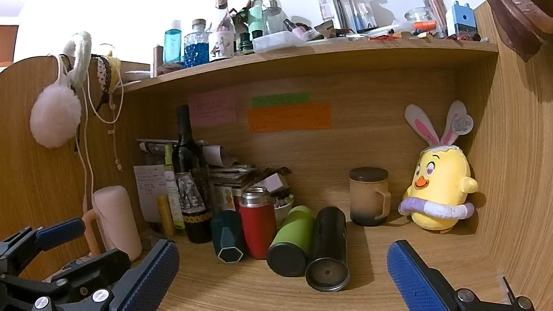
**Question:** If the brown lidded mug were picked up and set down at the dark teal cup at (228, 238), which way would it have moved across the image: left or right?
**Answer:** left

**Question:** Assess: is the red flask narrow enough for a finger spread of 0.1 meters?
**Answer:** yes

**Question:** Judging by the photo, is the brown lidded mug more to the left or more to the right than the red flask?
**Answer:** right

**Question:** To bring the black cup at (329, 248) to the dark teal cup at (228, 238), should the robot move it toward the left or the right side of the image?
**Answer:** left

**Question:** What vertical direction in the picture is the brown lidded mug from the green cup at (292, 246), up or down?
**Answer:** up

